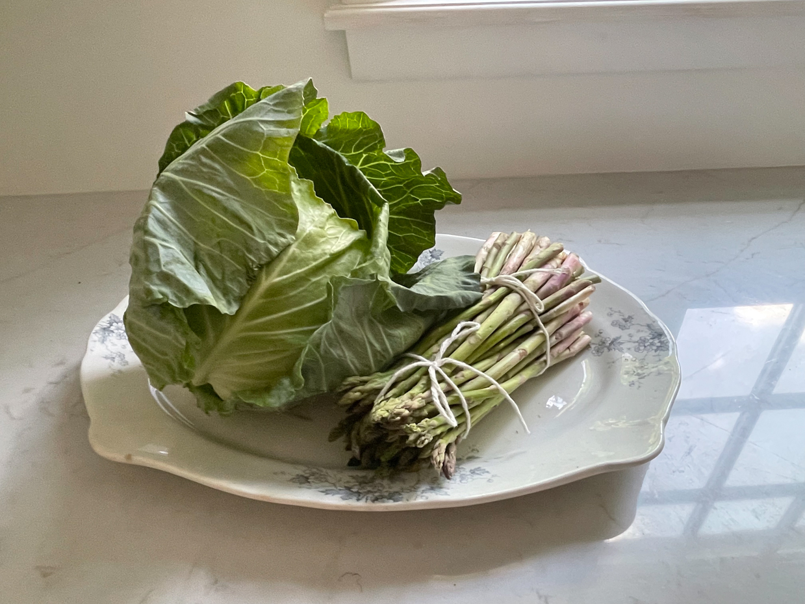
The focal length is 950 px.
- Depth reading at the oval porcelain platter at (491, 456)?
- 630 mm
- Quick one: depth of pixel (293, 220)?
- 590 mm
- how far apart the cabbage at (283, 250) and the asparagus bundle at (487, 352)
- 163 mm
- What's the range from the camera to the asparagus bundle at (487, 352)?
- 660 mm
- What's the z-distance of the cabbage at (283, 250) from the camera?
- 592 mm
